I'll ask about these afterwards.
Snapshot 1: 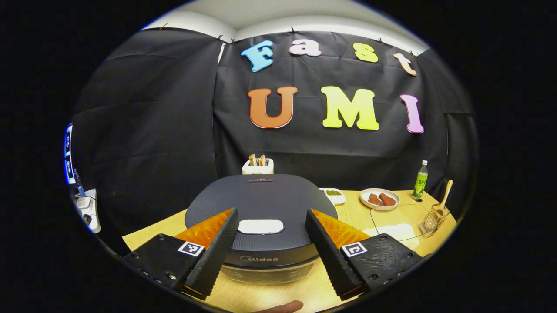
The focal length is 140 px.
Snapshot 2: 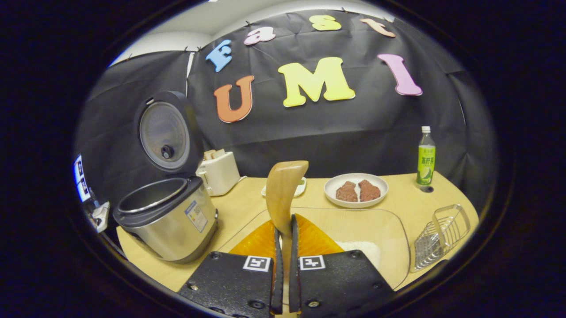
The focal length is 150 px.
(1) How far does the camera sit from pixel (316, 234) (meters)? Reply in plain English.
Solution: That's 0.092 m.
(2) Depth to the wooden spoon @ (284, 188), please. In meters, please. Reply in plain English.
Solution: Estimated at 0.096 m.
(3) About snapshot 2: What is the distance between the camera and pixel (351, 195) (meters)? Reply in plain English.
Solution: Pixel (351, 195) sits about 0.371 m away.
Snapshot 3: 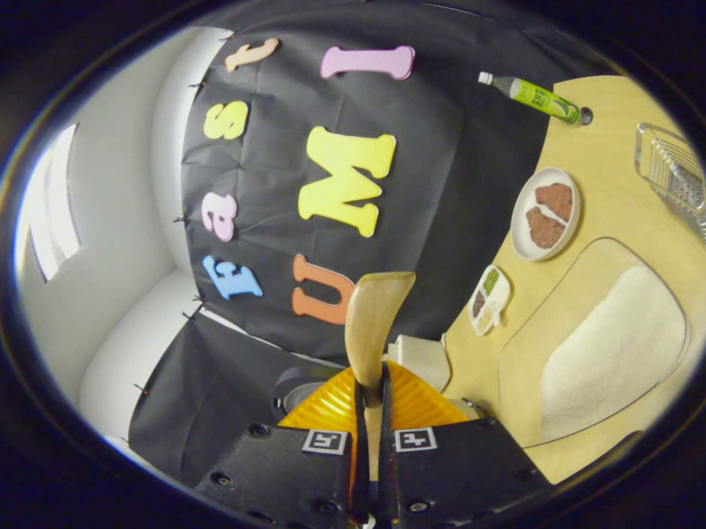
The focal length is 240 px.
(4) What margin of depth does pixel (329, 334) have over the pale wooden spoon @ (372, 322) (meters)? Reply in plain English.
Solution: I'd say 0.907 m.
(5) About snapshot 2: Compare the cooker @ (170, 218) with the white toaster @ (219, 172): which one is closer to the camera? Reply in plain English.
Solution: Pretty sure it's the cooker.
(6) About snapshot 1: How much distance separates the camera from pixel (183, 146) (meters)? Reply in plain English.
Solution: Estimated at 0.624 m.
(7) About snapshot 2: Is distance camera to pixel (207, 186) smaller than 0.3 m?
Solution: nope
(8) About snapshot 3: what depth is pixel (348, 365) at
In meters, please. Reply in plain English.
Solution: Around 1.032 m.
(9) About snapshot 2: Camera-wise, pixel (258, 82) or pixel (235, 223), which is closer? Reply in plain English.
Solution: Pretty sure it's pixel (235, 223).
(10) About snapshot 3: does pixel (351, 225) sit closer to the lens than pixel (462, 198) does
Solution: nope
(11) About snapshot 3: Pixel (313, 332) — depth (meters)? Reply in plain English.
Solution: Estimated at 1.024 m.
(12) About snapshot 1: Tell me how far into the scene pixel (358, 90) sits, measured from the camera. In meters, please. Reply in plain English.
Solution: Depth: 0.526 m.
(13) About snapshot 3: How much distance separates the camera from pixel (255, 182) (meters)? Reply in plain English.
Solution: I'd estimate 0.789 m.
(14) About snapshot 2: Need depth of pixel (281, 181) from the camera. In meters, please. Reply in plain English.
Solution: It's about 0.096 m away.
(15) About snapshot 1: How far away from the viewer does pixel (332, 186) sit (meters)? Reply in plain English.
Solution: Roughly 0.616 m from the viewpoint.
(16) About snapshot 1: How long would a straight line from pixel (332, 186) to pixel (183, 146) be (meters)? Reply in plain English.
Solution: 0.807 m or so.
